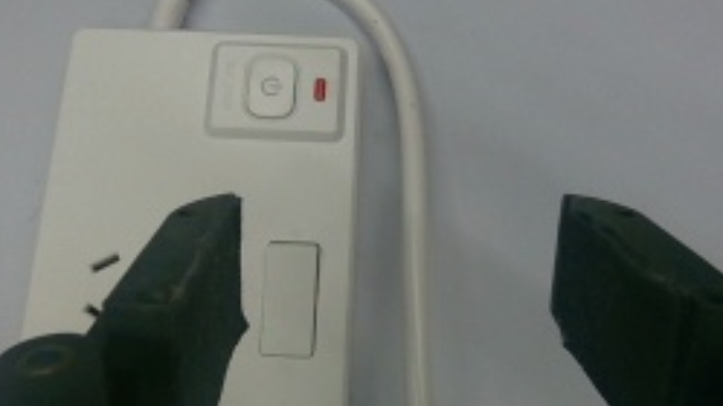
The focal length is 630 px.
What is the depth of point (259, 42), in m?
0.18
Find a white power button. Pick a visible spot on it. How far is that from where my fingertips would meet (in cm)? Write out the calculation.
Where the fingertips would meet: at (391, 239), depth ~ 11.2 cm
White power button: at (271, 68), depth ~ 18.1 cm
Forward = object depth - fingertip depth = 18.1 - 11.2 = 6.9 cm
Right of the fingertips ~ -2.9 cm
Down from the fingertips ~ -4.5 cm
Straight-line distance = sqrt(forward**2 + right**2 + down**2) = sqrt(6.9**2 + (-2.9)**2 + (-4.5)**2) = 8.7 cm
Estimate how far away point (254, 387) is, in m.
0.16
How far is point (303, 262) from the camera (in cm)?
16.5
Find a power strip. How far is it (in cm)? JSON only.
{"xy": [204, 114], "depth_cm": 17.7}
